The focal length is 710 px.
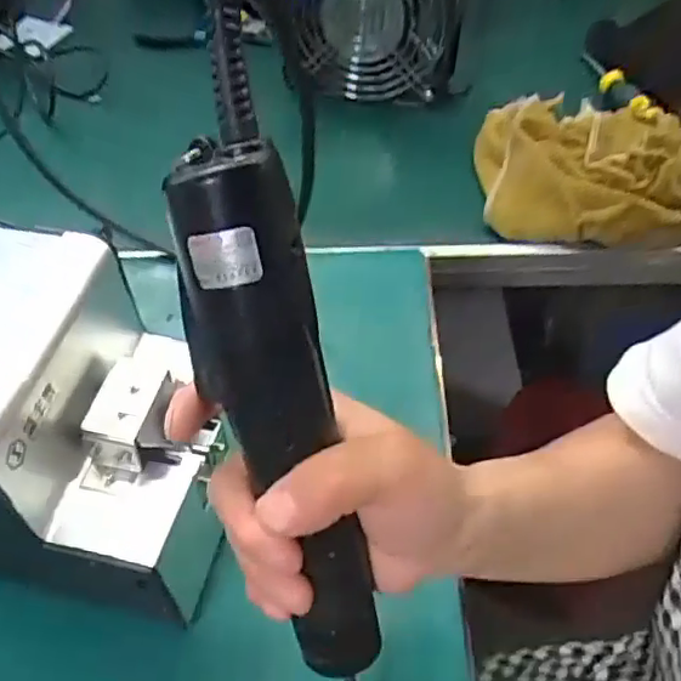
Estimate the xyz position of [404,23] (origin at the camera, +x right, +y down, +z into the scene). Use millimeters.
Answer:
(49, -254, 597)

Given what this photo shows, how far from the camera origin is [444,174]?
716 millimetres

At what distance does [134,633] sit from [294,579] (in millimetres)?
149

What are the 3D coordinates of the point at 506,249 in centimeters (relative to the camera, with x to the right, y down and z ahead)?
(11.7, -6.4, 52.5)

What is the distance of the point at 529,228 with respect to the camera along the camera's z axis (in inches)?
20.50

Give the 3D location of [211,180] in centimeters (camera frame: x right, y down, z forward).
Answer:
(-3.7, -4.5, 20.1)

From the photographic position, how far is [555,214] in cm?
51.7

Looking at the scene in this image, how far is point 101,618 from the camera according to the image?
0.34 m

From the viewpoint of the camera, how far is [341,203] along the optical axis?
72.8 centimetres

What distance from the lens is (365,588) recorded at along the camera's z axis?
0.27 metres

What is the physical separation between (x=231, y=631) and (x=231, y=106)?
0.24 m

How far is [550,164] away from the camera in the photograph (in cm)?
52.4

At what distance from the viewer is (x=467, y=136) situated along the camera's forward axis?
0.69m

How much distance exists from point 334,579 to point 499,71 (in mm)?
563

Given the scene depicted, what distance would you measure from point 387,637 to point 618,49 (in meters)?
0.53

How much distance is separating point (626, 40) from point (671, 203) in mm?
192

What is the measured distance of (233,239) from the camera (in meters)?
0.20
